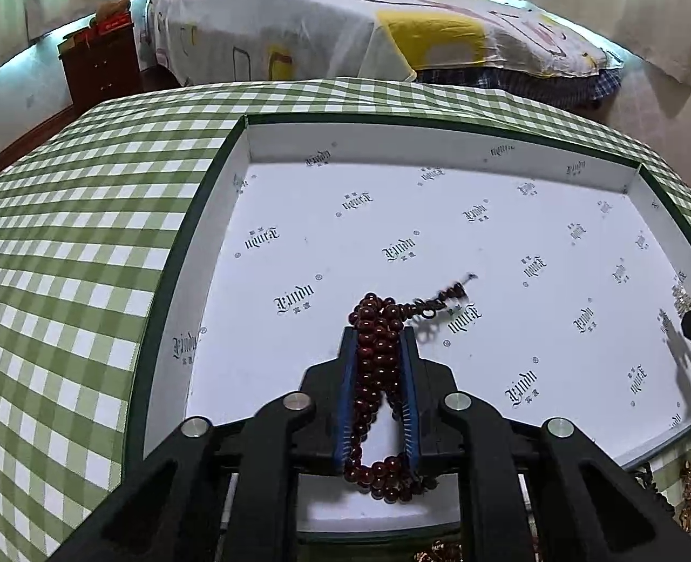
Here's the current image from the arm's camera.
the white box at column 250, row 144 depth from viewpoint	8 in
larger camera distance point column 244, row 345 or point column 245, row 63	Point column 245, row 63
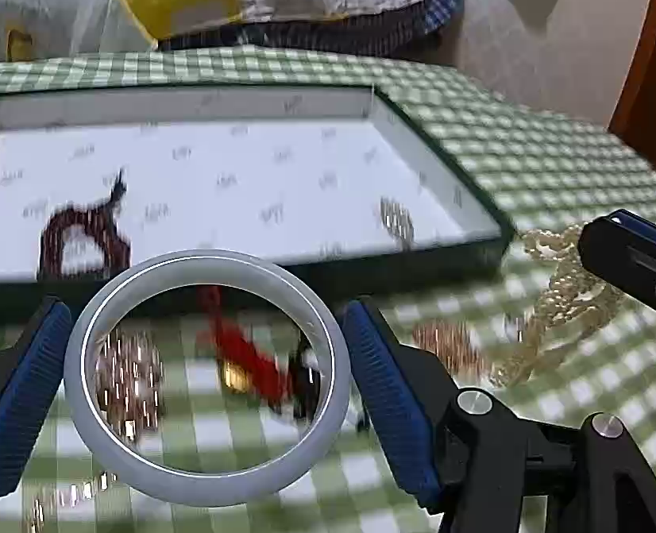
point column 492, row 83 depth from viewpoint	66 in
larger camera distance point column 446, row 166 or point column 117, row 242	Point column 446, row 166
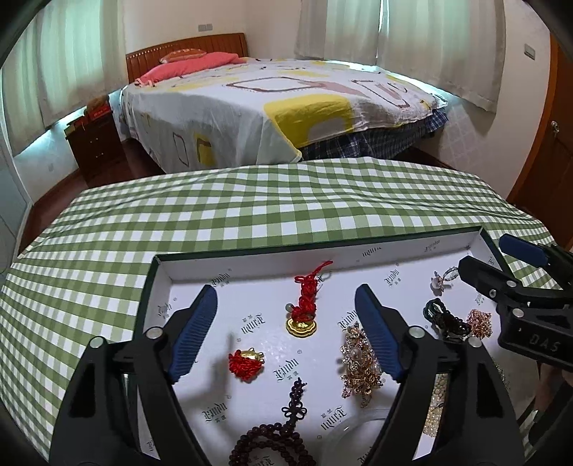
the gold ingot at column 304, row 305 depth from viewpoint	6 in
larger camera distance the green-and-white checked cloth at column 250, row 200 or point column 123, row 177	Point column 123, row 177
